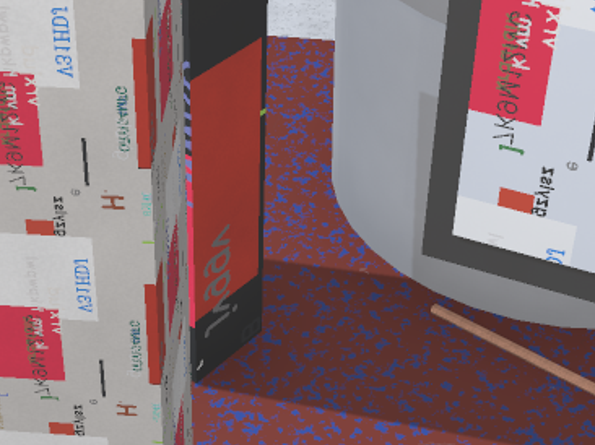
Prompt: The spot at (368, 34) is less than 110 centimetres from camera, true?
A) No
B) Yes
Response: B

Prompt: So how far away from us is the spot at (30, 237) in this picture?
A) 30.6 centimetres
B) 53.1 centimetres
Response: A

Prompt: Estimate, in the real 3D scene, the distance from the spot at (208, 366) to the spot at (5, 390).
A) 8.8 centimetres
B) 17.6 centimetres
Response: B

Prompt: What's the distance to the spot at (208, 366) from the camera position?
A) 20.9 centimetres
B) 50.7 centimetres
C) 32.5 centimetres
D) 13.4 centimetres
Response: B

Prompt: Give me the range from the camera to the spot at (47, 181).
A) 18.0 centimetres
B) 79.7 centimetres
C) 29.6 centimetres
D) 48.6 centimetres
Response: C

Prompt: What depth would a depth sensor at the camera report for the spot at (83, 314)?
A) 18.3 centimetres
B) 10.5 centimetres
C) 31.9 centimetres
D) 55.7 centimetres
Response: C

